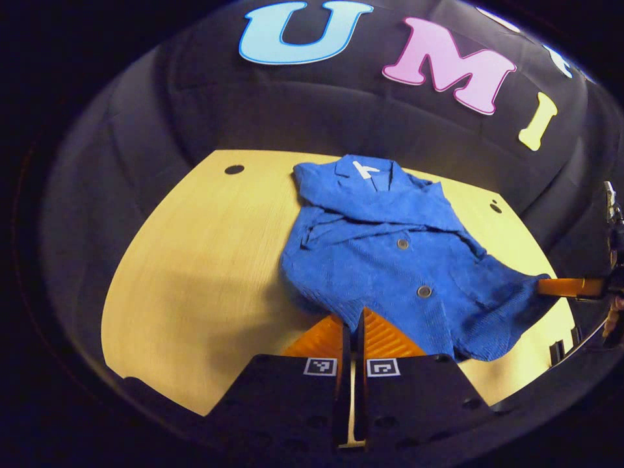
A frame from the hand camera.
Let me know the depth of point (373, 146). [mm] 564 millimetres.
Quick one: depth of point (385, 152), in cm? 57.4 centimetres.
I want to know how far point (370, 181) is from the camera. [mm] 523 millimetres.
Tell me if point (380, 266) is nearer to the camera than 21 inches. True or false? True.
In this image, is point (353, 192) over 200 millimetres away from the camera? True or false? True.
